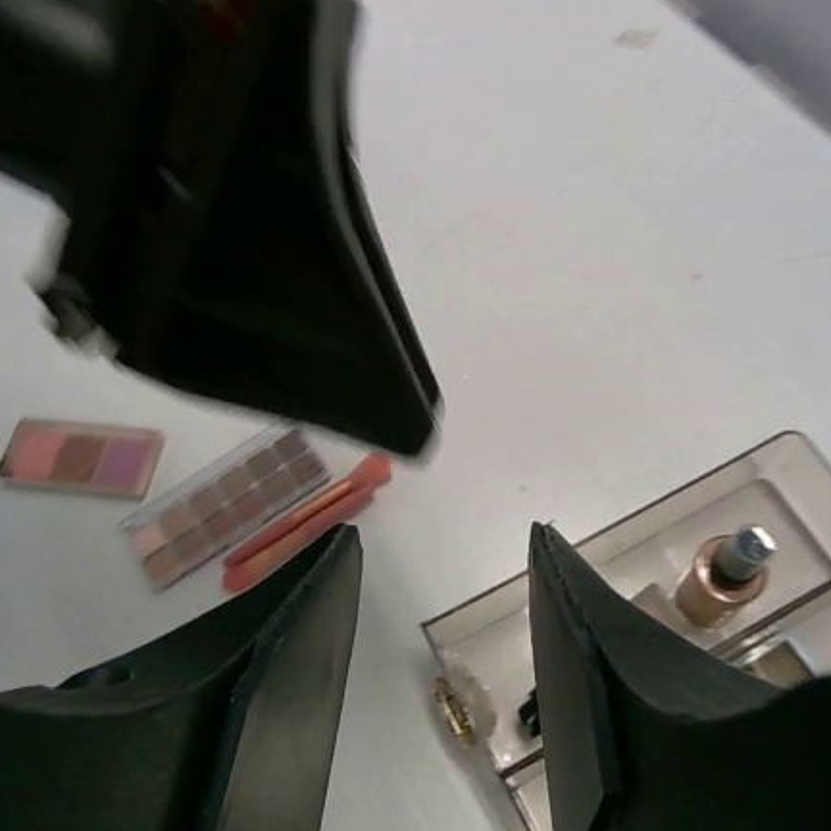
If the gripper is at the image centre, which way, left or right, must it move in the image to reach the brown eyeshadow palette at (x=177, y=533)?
left
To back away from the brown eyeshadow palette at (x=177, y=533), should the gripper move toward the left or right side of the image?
right
